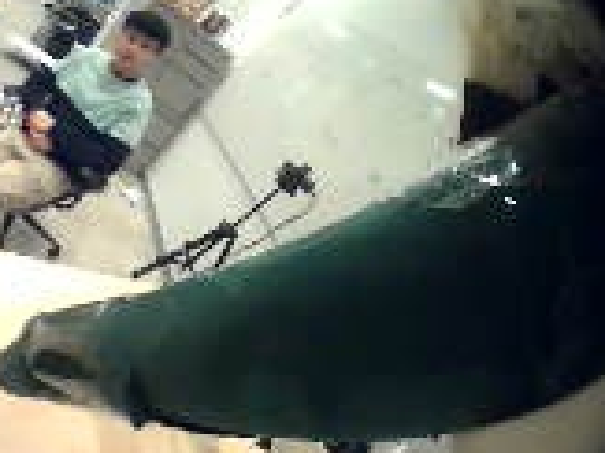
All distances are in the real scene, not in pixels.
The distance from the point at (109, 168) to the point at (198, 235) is 37 inches.
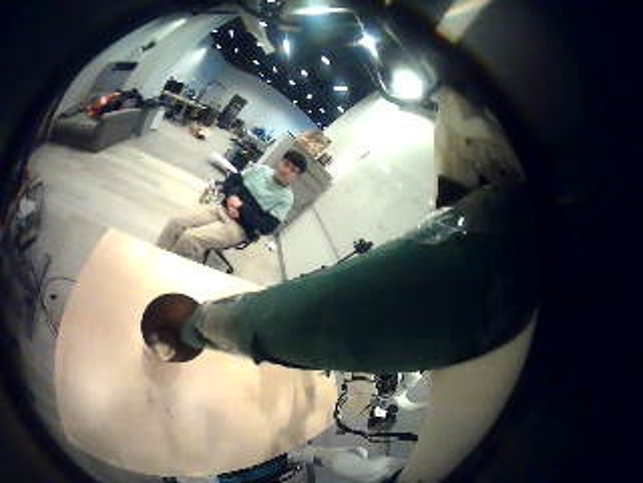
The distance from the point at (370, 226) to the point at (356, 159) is 52 inches.
